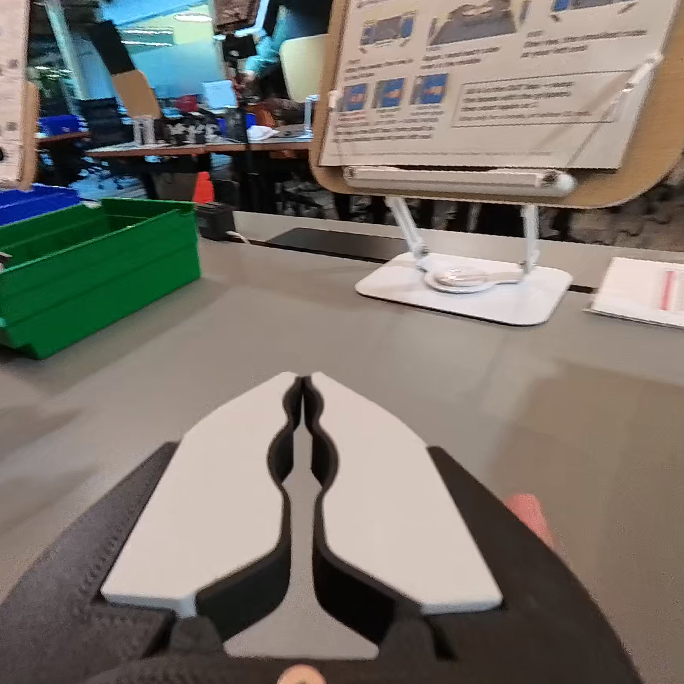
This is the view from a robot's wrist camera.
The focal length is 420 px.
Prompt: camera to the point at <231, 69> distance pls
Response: Approx. 200.9 centimeters

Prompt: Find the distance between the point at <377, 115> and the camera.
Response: Approx. 46.8 centimeters

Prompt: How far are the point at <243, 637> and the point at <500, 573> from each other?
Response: Approx. 18.3 centimeters

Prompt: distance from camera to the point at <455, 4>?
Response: Approx. 43.2 centimeters

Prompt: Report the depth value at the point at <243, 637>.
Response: Approx. 19.1 centimeters

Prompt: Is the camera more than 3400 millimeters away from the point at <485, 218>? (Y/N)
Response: N

